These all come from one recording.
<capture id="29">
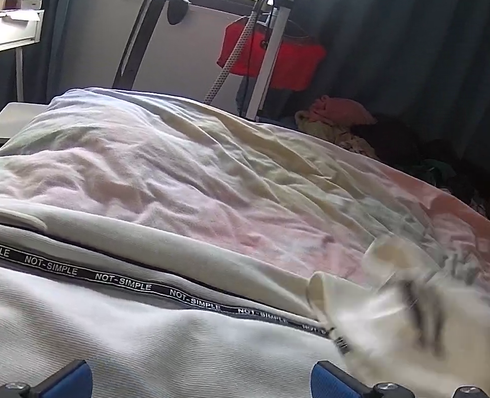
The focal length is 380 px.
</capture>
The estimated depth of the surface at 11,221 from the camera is 0.240m.
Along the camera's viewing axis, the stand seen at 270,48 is 1.104m out.
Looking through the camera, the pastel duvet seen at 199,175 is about 0.471m away.
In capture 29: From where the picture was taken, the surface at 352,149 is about 1.310m away.
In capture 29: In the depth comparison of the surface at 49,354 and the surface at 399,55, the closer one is the surface at 49,354.
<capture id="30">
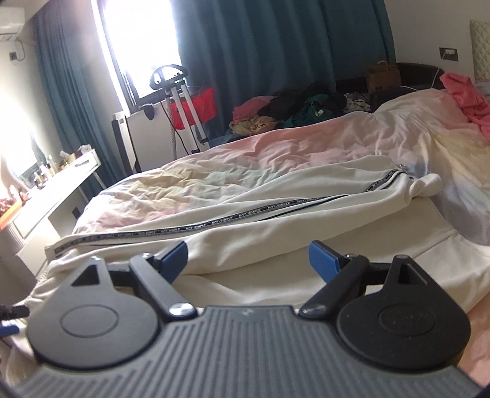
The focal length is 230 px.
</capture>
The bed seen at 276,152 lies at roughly 0.641m from the camera.
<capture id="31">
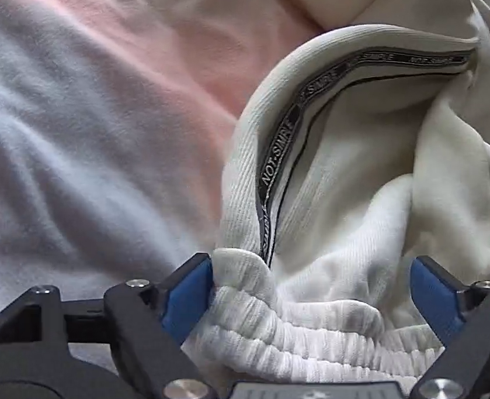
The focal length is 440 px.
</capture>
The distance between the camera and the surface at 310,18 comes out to 0.281m.
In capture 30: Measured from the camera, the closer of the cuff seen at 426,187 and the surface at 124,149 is the cuff seen at 426,187.
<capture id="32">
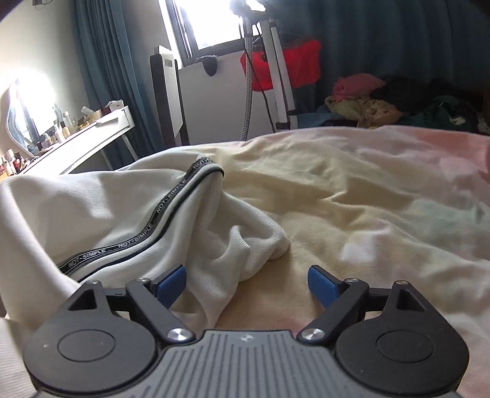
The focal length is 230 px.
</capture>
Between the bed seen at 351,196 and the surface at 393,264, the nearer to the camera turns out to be the surface at 393,264.
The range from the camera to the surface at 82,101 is 1.200m.
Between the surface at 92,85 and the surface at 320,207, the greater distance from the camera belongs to the surface at 92,85.
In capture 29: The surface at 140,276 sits 0.265m from the camera.
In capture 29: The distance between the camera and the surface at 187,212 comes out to 0.380m.
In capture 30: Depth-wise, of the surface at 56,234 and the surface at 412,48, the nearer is the surface at 56,234.
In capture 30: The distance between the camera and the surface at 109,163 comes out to 1.751m.
